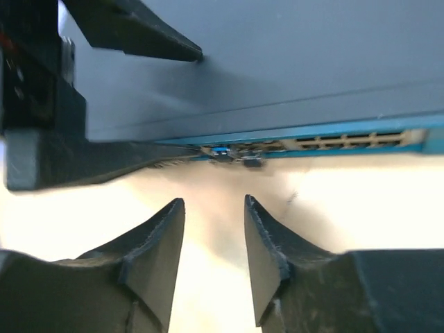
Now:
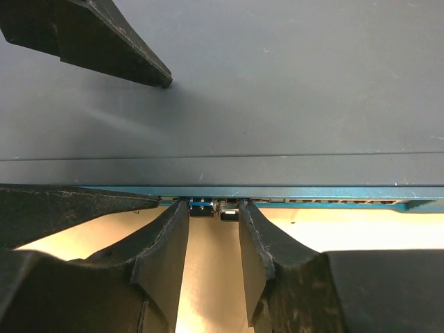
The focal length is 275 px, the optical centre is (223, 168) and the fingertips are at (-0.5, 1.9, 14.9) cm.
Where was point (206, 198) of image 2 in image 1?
[225, 144]
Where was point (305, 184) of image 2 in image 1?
[302, 124]
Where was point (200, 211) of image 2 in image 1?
[223, 155]
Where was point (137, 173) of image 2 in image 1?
[173, 130]
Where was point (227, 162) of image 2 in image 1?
[240, 113]
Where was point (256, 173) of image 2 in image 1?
[261, 119]
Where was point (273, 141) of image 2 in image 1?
[276, 92]
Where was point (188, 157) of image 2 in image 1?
[212, 113]
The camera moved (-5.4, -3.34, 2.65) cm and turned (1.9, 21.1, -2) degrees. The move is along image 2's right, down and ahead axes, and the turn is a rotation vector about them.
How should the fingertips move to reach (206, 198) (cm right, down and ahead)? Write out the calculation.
Match in image 1: (225, 144)
Lens distortion: small
With the camera's turn undone = (225, 144) rotated by (-1.9, -21.1, 2) degrees = (120, 150)
Disparity in x = 120 - 206 = -86 px
Pixels from centre = 120 - 223 = -103 px
Depth = (focal length * move right - pixels from centre * move ahead) / disparity = (275 * (-5.4) - (-103) * 2.65) / (-86) = (-1485 - (-272.95)) / (-86) = -1212.05 / (-86) = 14.1 cm
Right of the camera = (x - centre x) * depth / focal length = (206 - 223) * 14.1 / 275 = -0.9 cm
Down from the camera = (y - centre y) * depth / focal length = (198 - 168) * 14.1 / 275 = 1.5 cm
Offset = (right, down, depth) - fingertips = (-0.9, 1.5, 14.1) - (-0.5, 1.9, 14.9) = (-0.4, -0.4, -0.8) cm
Between the fingers? yes
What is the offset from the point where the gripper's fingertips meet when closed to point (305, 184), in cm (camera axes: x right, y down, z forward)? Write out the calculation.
Match in image 1: (302, 124)
Lens distortion: small
With the camera's turn undone = (302, 124) rotated by (-1.9, -21.1, 2) degrees = (200, 136)
Disparity in x = 200 - 305 = -105 px
Pixels from centre = 200 - 223 = -23 px
Depth = (focal length * move right - pixels from centre * move ahead) / disparity = (275 * (-5.4) - (-23) * 2.65) / (-105) = (-1485 - (-60.95)) / (-105) = -1424.05 / (-105) = 13.6 cm
Right of the camera = (x - centre x) * depth / focal length = (305 - 223) * 13.6 / 275 = 4.1 cm
Down from the camera = (y - centre y) * depth / focal length = (184 - 168) * 13.6 / 275 = 0.8 cm
Offset = (right, down, depth) - fingertips = (4.1, 0.8, 13.6) - (-0.5, 1.9, 14.9) = (4.6, -1.1, -1.3) cm
Between the fingers? maybe
